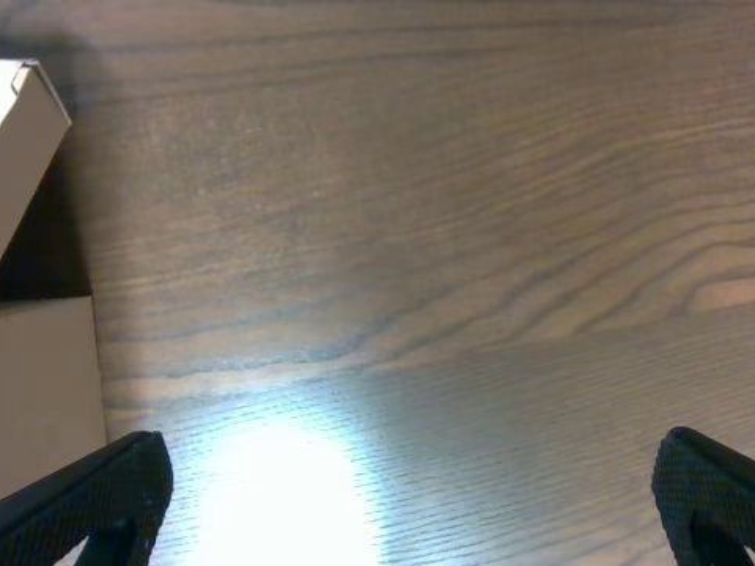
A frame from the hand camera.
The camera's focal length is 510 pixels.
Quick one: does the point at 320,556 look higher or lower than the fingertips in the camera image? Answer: lower
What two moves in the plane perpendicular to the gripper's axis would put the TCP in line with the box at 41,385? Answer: 20.0 cm to the left, 9.4 cm down
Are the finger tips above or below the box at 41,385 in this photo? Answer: below
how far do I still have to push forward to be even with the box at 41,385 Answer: 15.2 cm
